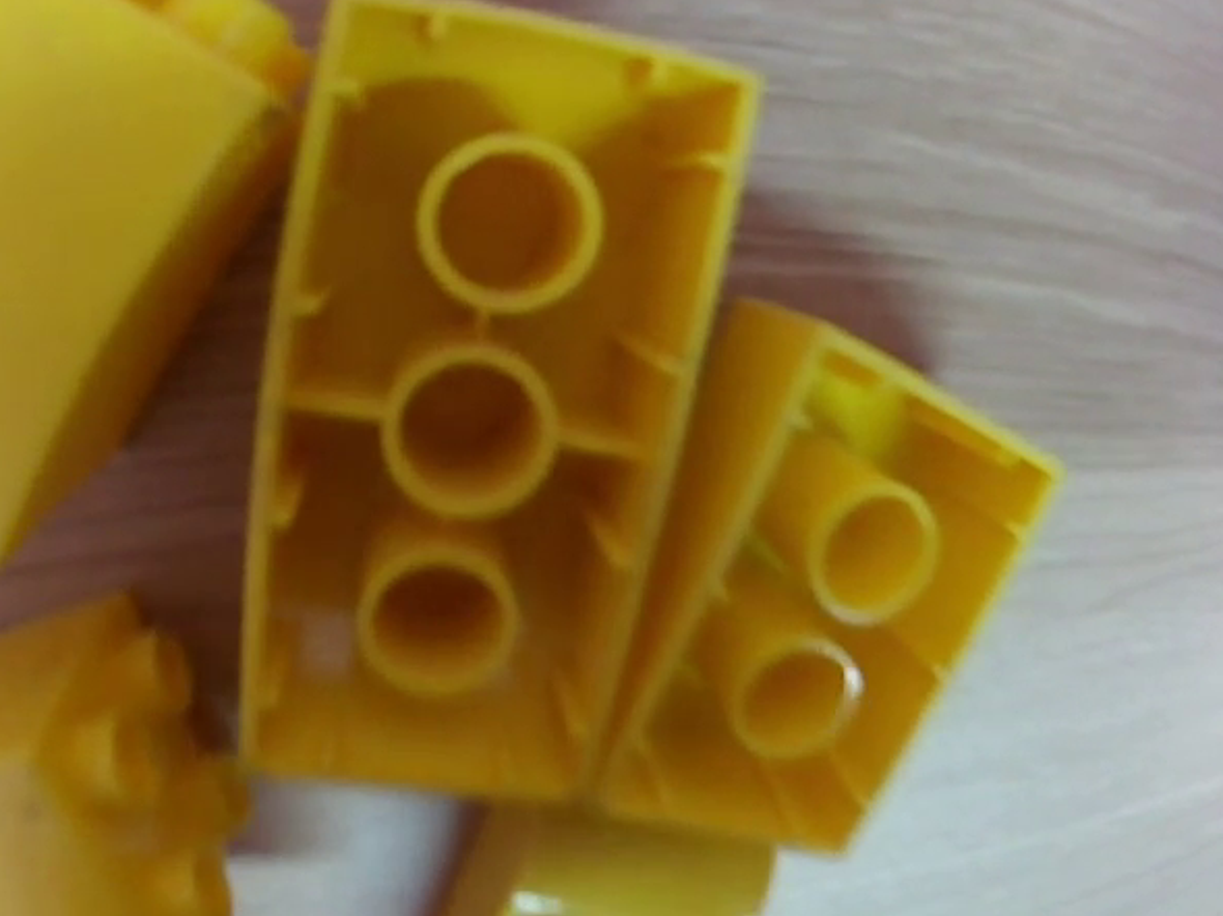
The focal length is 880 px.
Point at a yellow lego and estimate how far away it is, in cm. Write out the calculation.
Position in the image: (517, 193)
Edge pixels: (265, 364), (676, 453)
Span in the image = sqrt((676 - 265)^2 + (453 - 364)^2) = 421 px
Physical span: about 3.1 cm
Distance from the camera = focal length * physical span / span in the image = 880 * 3.1 / 421 = 6.5 cm
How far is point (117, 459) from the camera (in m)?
0.08
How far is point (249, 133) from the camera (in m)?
0.05
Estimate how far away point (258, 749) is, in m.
0.07
